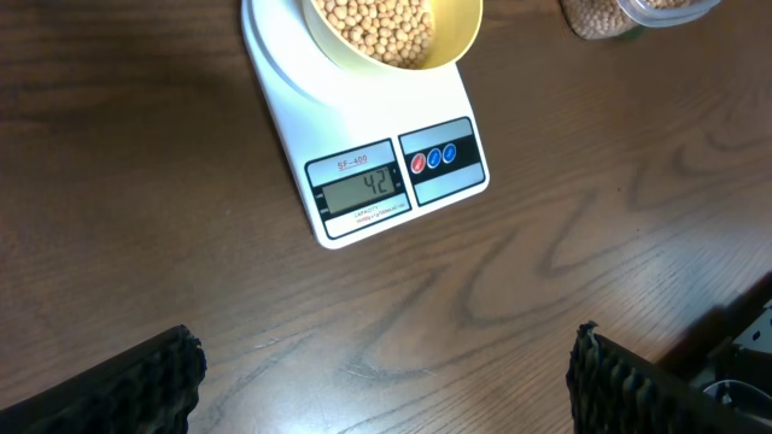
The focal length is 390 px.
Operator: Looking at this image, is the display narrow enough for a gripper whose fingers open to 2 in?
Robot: Yes.
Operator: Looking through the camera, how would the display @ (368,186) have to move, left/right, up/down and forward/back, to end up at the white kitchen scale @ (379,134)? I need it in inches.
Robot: right 0.3, up 1.5, forward 0.1
